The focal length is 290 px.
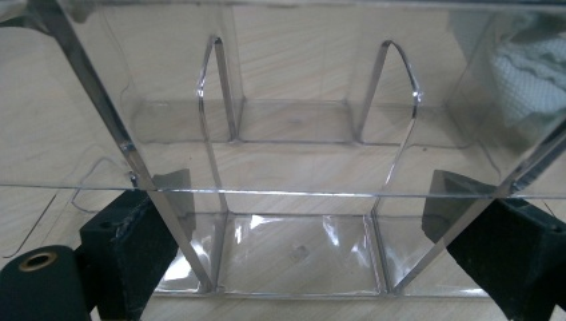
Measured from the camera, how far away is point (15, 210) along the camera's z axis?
0.168 metres

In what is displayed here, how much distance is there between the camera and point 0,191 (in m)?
0.176

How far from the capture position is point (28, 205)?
171 mm

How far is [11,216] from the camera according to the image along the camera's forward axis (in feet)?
0.542

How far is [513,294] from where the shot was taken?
69mm

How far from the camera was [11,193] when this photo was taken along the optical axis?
0.175 meters
